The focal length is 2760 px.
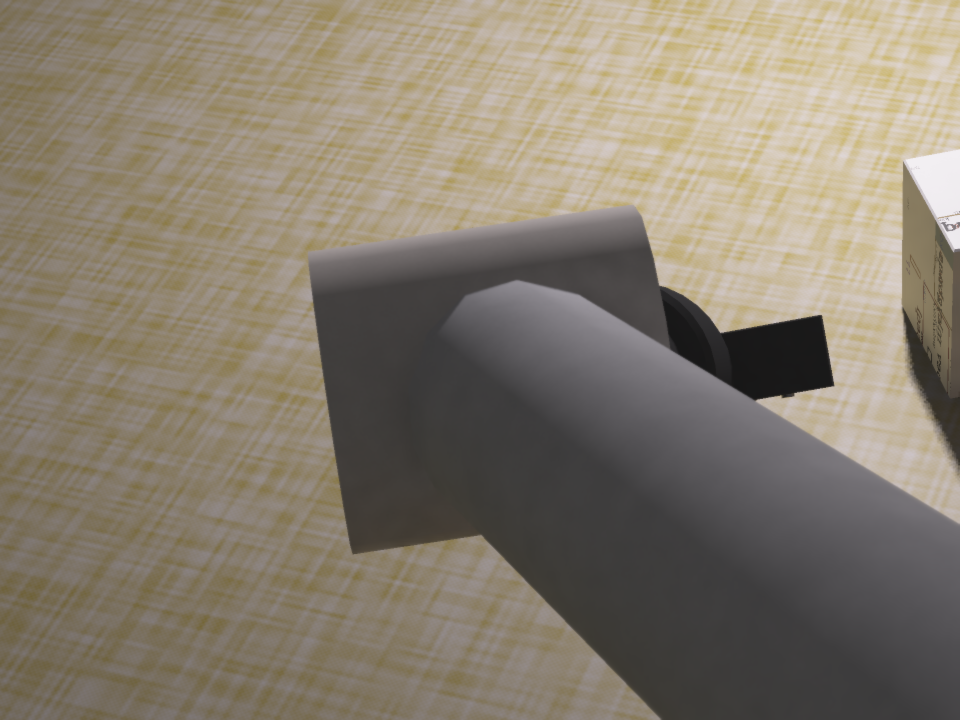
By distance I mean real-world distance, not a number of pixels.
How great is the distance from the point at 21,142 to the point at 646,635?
2.834 feet

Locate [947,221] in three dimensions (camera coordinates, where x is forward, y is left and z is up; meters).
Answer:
(1.080, -0.183, 0.054)

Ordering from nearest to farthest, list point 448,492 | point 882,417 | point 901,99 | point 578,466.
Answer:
point 578,466
point 448,492
point 882,417
point 901,99

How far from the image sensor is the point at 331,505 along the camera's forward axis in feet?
3.603

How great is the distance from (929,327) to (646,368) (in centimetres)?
55.2

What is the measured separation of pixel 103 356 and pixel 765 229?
0.294m

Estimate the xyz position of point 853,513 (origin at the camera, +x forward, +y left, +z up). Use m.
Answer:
(0.473, -0.064, -0.026)

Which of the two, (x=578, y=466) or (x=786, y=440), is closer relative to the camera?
(x=786, y=440)

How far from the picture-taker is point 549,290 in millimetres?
693

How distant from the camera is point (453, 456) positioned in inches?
25.55

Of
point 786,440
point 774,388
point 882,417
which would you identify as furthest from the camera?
point 882,417

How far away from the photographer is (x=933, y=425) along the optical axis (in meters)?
1.103

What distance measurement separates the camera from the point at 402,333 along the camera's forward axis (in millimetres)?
696

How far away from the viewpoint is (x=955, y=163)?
3.639ft

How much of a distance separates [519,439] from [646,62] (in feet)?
2.435

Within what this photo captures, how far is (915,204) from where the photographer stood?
110.9cm

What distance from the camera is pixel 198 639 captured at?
41.19 inches

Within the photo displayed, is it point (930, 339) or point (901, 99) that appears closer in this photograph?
point (930, 339)

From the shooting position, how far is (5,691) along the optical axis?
1034mm

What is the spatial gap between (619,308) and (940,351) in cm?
44.3

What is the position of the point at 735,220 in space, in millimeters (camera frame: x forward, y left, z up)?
(1219, -113, 62)

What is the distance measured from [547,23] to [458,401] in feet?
2.390
